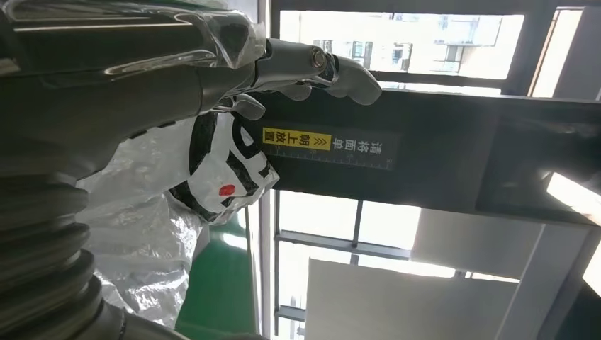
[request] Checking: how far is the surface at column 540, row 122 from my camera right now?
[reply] 34.2 centimeters
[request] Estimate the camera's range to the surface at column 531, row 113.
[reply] 34.0 centimeters
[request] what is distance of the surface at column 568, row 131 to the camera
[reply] 34.0 centimeters
